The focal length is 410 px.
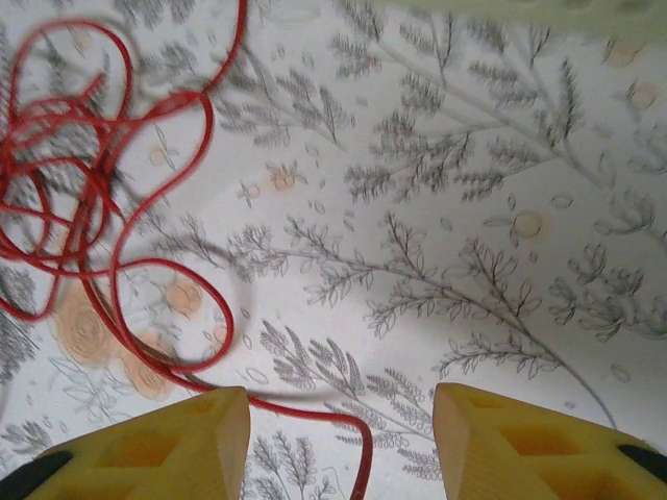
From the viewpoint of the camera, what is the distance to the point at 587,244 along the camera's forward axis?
0.455 ft

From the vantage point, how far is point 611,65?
0.14 meters

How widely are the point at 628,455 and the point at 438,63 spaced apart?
13.6 cm

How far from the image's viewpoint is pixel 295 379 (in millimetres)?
168

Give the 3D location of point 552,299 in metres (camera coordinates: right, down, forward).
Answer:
(0.076, 0.017, 0.142)

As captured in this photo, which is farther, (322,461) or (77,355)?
(77,355)

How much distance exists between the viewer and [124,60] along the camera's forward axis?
0.19 meters

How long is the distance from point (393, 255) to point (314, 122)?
63 mm

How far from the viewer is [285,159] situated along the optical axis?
169 millimetres

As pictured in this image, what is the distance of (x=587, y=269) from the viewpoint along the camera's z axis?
0.14 m

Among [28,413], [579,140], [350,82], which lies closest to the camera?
[579,140]

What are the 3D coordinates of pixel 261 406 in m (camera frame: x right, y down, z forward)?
(-0.031, 0.065, 0.168)

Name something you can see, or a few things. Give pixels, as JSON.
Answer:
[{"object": "red cable", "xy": [104, 186]}]

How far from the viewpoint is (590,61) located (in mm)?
138

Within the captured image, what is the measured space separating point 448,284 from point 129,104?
0.17m

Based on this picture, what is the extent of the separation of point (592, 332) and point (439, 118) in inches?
3.67

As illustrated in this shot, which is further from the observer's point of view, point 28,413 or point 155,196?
point 28,413

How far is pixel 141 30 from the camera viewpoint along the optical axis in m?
0.19
